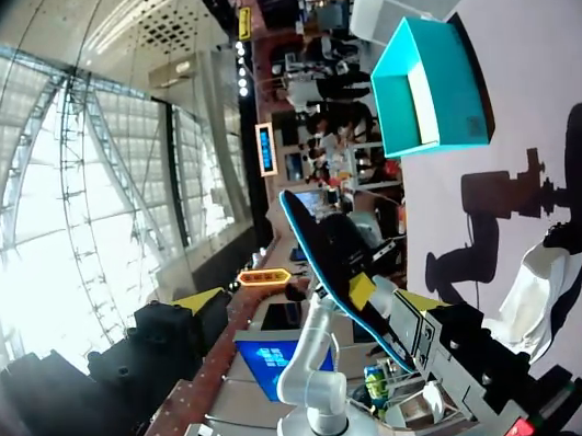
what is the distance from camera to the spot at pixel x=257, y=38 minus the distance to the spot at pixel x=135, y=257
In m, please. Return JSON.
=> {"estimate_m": 0.66}
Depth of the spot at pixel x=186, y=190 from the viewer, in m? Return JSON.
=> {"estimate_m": 5.72}
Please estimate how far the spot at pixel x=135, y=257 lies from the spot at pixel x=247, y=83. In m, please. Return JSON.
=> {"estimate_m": 5.56}
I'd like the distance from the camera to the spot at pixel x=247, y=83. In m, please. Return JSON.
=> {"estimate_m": 5.98}
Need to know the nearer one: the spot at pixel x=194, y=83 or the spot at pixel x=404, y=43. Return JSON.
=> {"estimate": "spot at pixel x=404, y=43"}
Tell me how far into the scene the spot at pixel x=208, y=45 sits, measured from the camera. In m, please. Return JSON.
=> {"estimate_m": 4.71}
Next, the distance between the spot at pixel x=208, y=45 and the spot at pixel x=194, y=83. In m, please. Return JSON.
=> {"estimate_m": 1.17}
